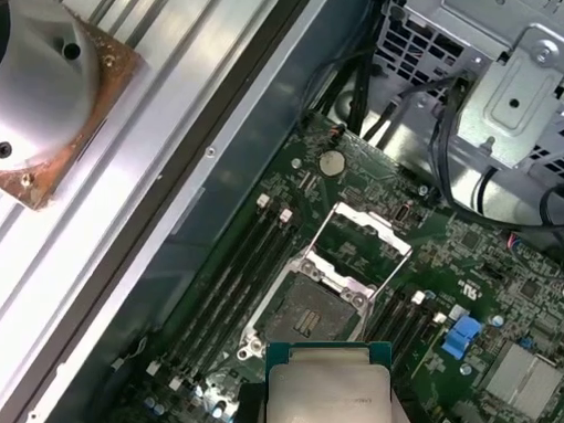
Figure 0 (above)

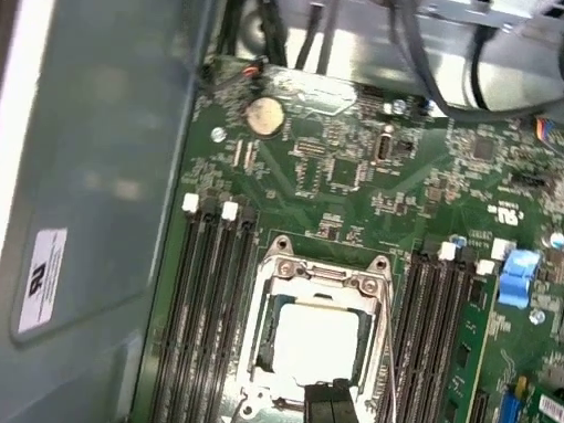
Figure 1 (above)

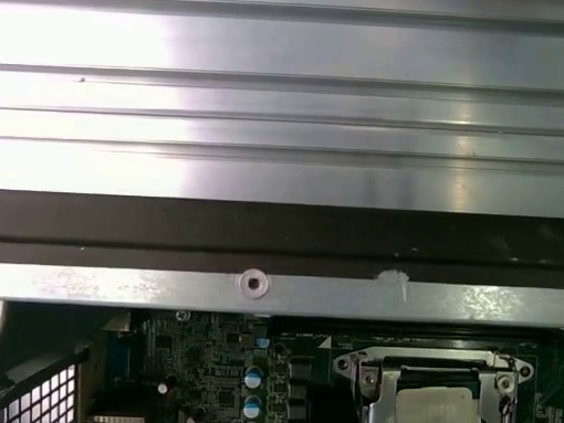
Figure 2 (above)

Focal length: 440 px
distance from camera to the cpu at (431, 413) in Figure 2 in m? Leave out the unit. 0.207
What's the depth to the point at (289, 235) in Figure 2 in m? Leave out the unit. 0.071
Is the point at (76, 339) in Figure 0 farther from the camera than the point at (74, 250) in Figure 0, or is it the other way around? point at (74, 250) in Figure 0
